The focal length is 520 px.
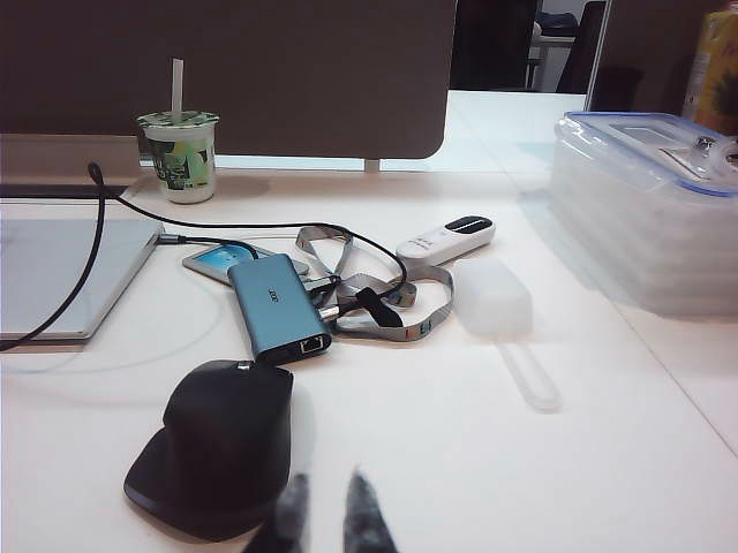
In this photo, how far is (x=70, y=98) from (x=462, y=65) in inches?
114.69

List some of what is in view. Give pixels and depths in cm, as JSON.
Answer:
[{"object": "mouse", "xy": [220, 448], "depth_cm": 25.5}]

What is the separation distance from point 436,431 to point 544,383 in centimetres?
9.4

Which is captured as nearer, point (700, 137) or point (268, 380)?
point (268, 380)

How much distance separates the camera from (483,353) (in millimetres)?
391

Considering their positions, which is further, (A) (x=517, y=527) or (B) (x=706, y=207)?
(B) (x=706, y=207)

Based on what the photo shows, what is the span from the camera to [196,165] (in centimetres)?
61.6

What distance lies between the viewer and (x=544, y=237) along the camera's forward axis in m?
0.584

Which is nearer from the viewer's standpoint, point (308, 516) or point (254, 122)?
point (308, 516)

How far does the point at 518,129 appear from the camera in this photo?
105.7cm

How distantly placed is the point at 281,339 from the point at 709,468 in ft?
0.897

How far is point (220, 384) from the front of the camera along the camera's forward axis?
290 mm

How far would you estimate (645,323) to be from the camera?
17.10 inches

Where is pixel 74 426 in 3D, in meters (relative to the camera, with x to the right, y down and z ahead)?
(-0.179, 0.091, 0.314)

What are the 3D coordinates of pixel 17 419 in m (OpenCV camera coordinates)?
(-0.216, 0.088, 0.317)

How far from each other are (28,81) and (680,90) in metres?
0.875

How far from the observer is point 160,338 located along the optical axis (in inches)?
15.56

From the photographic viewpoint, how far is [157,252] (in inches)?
20.51
